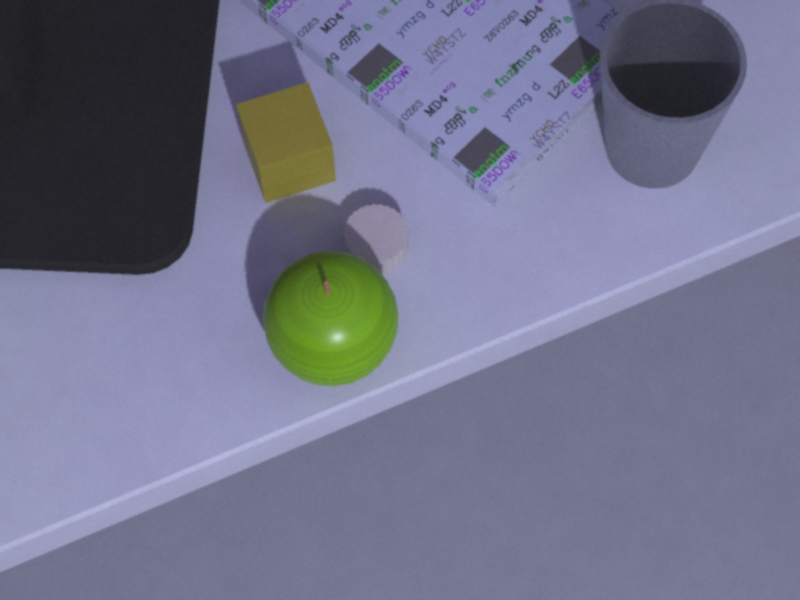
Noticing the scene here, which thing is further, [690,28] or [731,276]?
[731,276]

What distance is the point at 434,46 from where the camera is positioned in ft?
3.058

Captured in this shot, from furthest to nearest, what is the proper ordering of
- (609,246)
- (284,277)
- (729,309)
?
(729,309) → (609,246) → (284,277)

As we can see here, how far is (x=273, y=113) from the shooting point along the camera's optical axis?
88.9 cm

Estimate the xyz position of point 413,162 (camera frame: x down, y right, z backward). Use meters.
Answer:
(-0.071, 0.007, -0.920)

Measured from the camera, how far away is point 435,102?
91.8 cm

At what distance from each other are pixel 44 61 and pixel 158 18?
6.4 cm

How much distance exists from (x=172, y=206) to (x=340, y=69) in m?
0.115

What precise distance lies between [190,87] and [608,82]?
0.227 metres

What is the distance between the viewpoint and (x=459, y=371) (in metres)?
0.891

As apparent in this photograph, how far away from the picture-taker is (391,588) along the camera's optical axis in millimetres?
1506

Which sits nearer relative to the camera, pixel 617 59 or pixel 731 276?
pixel 617 59

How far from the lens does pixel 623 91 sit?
904 millimetres

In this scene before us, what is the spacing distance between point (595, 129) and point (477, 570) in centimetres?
66.7

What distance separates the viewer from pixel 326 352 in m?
0.823

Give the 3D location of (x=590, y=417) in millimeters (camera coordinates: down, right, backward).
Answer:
(104, 168, -1567)

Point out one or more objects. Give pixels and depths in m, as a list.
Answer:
- cube (286, 142): 0.882 m
- cup (670, 81): 0.906 m

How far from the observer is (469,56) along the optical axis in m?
0.929
